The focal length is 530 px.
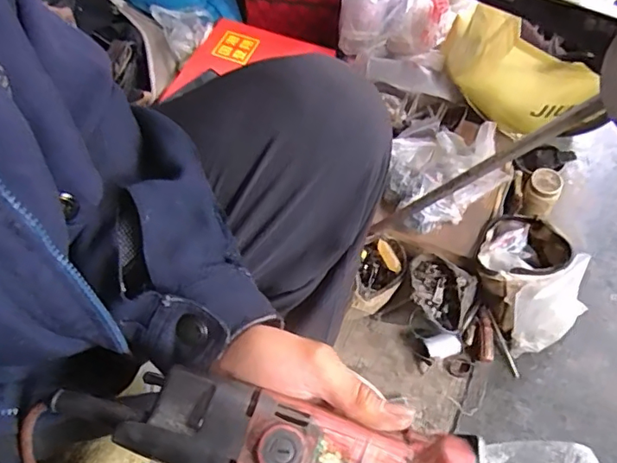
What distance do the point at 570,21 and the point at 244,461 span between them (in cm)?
41.0

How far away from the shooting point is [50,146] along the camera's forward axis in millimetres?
261

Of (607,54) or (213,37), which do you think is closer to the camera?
(607,54)

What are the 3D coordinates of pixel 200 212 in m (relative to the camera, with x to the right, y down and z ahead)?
(-0.066, -0.012, 0.324)

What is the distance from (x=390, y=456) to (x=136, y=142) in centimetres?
24.7

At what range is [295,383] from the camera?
296 mm

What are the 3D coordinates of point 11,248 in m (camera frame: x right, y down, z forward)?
(-0.129, 0.007, 0.230)

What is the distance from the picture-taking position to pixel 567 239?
0.67 meters

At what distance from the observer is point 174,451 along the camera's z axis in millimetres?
279

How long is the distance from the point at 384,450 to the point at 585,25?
0.36 metres

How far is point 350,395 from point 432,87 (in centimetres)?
60.4

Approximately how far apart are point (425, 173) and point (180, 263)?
0.47 m

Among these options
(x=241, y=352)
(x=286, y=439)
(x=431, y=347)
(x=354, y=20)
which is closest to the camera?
(x=286, y=439)

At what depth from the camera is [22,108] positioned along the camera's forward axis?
0.24 m

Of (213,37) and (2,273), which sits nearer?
(2,273)

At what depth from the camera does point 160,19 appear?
815 millimetres

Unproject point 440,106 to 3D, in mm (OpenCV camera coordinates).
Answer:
(188, -178, 757)

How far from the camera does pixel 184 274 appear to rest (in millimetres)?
315

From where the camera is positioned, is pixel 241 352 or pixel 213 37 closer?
pixel 241 352

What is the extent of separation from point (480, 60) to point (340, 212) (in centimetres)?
44.3

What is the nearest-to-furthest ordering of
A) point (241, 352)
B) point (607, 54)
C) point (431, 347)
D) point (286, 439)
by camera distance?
point (286, 439), point (241, 352), point (607, 54), point (431, 347)

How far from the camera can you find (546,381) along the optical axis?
2.203 ft

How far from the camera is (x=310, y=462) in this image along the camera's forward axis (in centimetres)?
27.4
